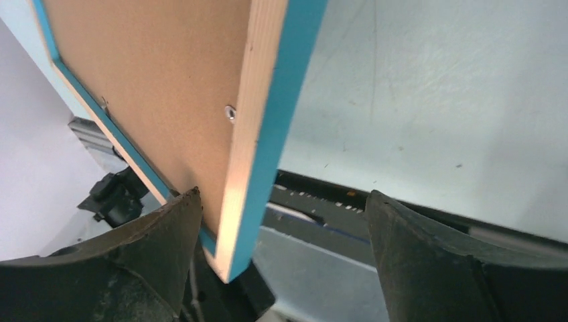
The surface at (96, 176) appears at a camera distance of 79.7 centimetres.
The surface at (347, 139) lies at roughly 29.9 centimetres from the camera.
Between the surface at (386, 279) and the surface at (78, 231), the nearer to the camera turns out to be the surface at (386, 279).
